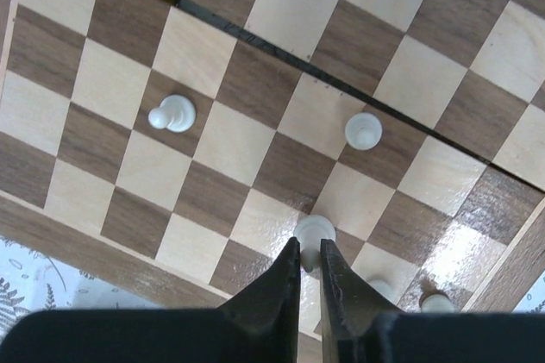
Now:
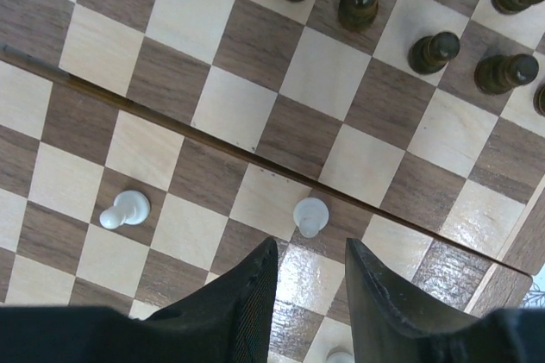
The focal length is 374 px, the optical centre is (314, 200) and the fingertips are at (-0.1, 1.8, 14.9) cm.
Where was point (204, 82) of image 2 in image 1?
out of view
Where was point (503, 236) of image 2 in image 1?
out of view
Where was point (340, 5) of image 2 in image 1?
out of view
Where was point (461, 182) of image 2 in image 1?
[523, 106]
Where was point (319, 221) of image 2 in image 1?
[372, 138]
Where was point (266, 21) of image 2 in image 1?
out of view
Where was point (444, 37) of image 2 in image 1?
out of view
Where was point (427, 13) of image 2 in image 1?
out of view
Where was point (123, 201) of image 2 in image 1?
[170, 104]
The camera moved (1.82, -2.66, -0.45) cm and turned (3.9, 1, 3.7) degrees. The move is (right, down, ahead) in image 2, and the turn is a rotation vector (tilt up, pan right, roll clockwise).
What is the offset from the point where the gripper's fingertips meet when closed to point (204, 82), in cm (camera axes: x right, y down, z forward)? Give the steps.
In image 1: out of view, so can't triangulate
Depth ≈ 16.0 cm
Right of the camera = (x − centre x) × depth ÷ focal length = (204 − 314) × 16.0 ÷ 374 = -4.7 cm
Down from the camera = (y − centre y) × depth ÷ focal length = (82 − 200) × 16.0 ÷ 374 = -5.0 cm
Offset = (right, down, depth) − fingertips = (-4.7, -5.0, 16.0) − (-0.1, 1.8, 14.9) = (-4.6, -6.8, 1.1) cm
Between the fingers? no
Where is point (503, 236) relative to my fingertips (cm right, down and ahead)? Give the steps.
In image 1: out of view, so can't triangulate
Depth ≈ 17.3 cm
Right of the camera = (x − centre x) × depth ÷ focal length = (503 − 314) × 17.3 ÷ 374 = 8.7 cm
Down from the camera = (y − centre y) × depth ÷ focal length = (236 − 200) × 17.3 ÷ 374 = 1.7 cm
Offset = (right, down, depth) − fingertips = (8.7, 1.7, 17.3) − (-0.1, 1.8, 14.9) = (8.8, -0.1, 2.4) cm
Between the fingers? no
